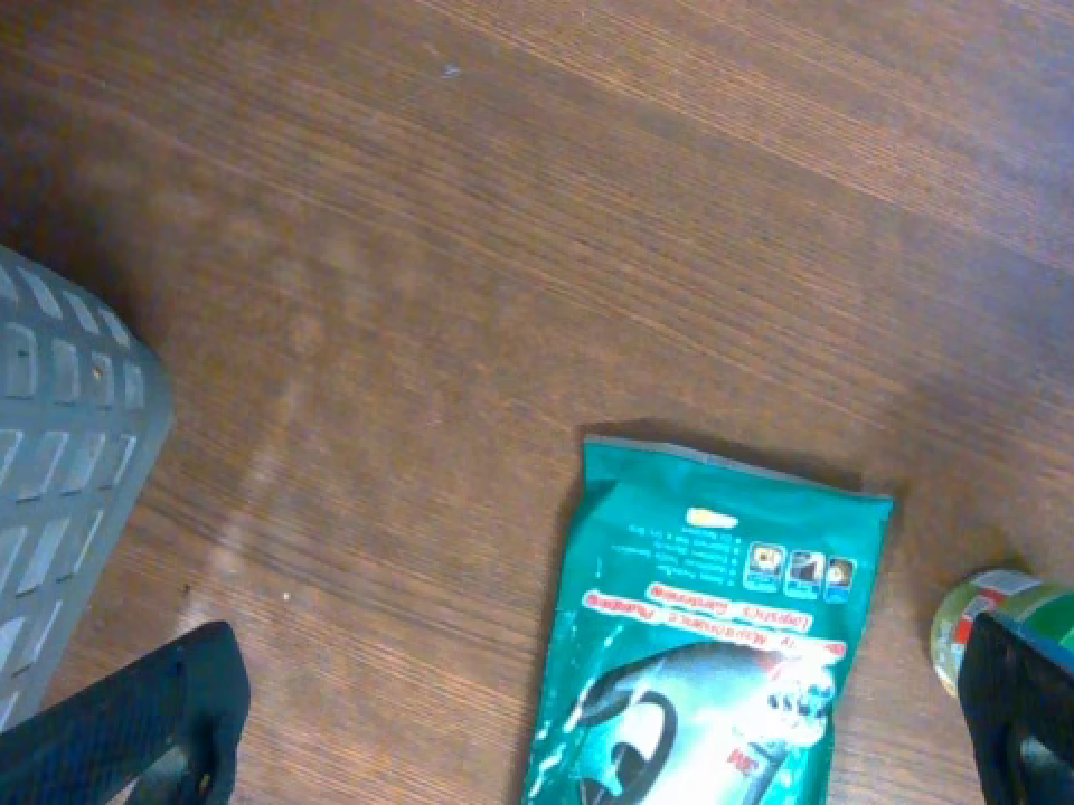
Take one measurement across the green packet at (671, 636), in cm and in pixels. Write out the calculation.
Physical size ~ 12.9 cm
Opposite edges: (555, 615), (847, 670)
Size in pixels = sqrt((847 - 555)**2 + (670 - 615)**2) = 297 px
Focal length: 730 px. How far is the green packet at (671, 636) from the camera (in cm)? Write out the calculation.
Depth = focal length * physical size / size in pixels = 730 * 12.9 / 297 = 31.7 cm
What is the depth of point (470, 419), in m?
0.336
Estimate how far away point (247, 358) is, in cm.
33.3
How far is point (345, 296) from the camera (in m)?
0.338
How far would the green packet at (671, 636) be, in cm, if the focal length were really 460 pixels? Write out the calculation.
Depth = focal length * physical size / size in pixels = 460 * 12.9 / 297 = 20.0 cm
